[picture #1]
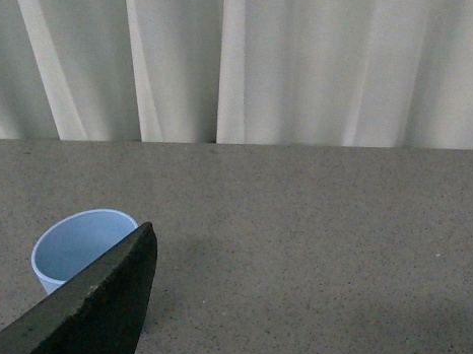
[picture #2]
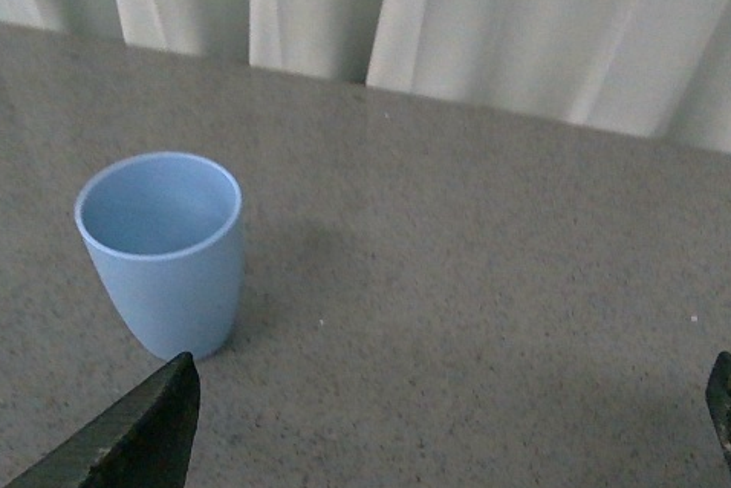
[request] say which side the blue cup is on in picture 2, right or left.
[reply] left
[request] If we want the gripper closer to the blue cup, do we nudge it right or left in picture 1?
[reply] left
